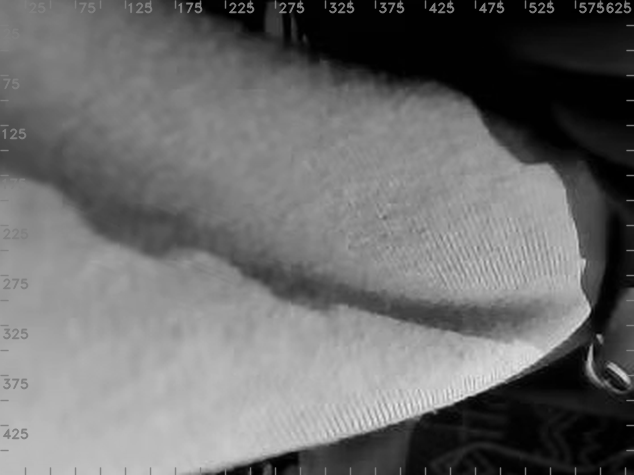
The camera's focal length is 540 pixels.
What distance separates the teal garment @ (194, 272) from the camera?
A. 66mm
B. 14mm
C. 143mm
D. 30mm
A.
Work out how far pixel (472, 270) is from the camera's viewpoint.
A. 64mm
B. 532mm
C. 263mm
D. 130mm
A.
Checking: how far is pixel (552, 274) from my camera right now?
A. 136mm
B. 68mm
B.
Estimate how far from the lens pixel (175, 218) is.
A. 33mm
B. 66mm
B.
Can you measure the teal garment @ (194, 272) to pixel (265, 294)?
8mm.
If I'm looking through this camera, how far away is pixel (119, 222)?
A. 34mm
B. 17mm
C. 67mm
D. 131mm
C.
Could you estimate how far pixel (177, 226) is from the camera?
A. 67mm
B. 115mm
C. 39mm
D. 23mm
A.
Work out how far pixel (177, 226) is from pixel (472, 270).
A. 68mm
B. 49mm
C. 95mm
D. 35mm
D.
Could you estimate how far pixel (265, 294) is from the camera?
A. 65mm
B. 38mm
A.
